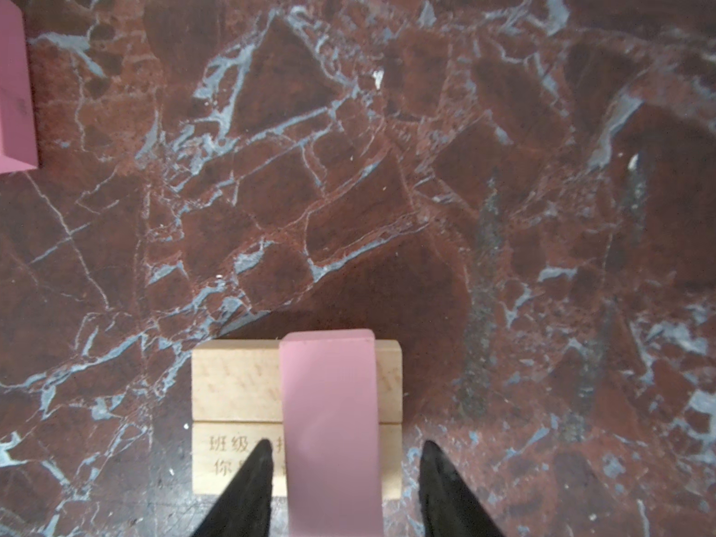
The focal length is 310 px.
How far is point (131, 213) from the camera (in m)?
0.126
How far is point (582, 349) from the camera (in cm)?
12.1
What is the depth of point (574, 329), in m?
0.121
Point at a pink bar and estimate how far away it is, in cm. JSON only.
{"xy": [328, 360], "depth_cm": 9.5}
